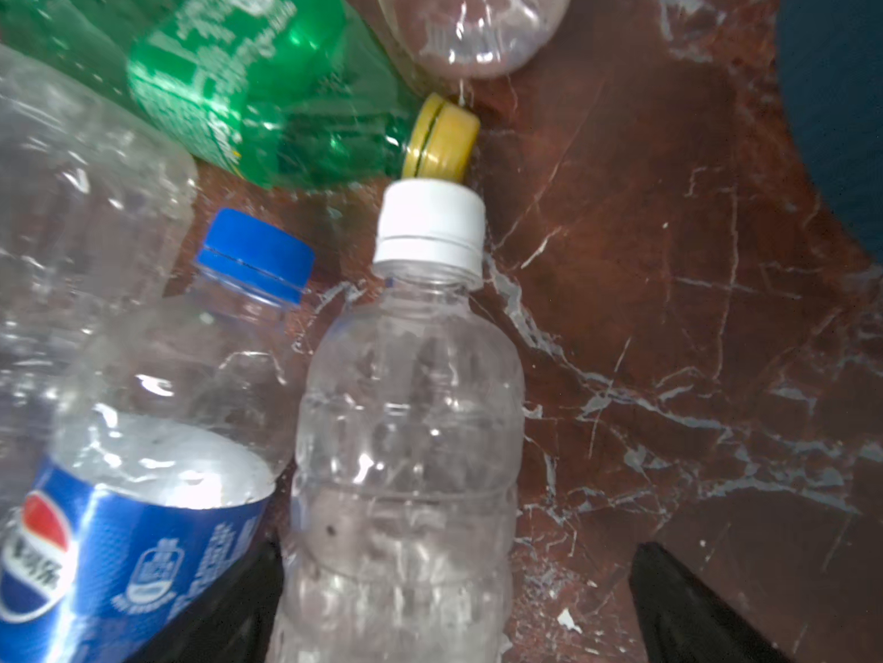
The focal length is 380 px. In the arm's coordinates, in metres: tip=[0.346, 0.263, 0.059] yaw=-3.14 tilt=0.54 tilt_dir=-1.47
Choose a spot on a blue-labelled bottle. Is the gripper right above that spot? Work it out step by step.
Blue-labelled bottle: pixel (115, 528)
Where the gripper would land: (455, 494)
Error right in the image ≈ -0.077 m
Error up in the image ≈ 0.009 m, ignoring height (the point only appears below the landing spot because of the viewpoint)
Image right, in the arm's axes = (cos(yaw), sin(yaw)) = (cos(-3.14), sin(-3.14)) = (-1.000, -0.002)
Image up, in the arm's axes = (-sin(yaw), cos(yaw)) = (0.002, -1.000)
Move = error right · image right + error up · image up = -0.077 · (-1.000, -0.002) + 0.009 · (0.002, -1.000) = (0.077, -0.009) m
New position = tip + move = (0.346, 0.263) + (0.077, -0.009) = (0.423, 0.254) m
Length of the move = √(0.077² + (-0.009)²) = 0.078 m
Lined up (within 0.02 m)? 0.078 ≥ 0.02, so no
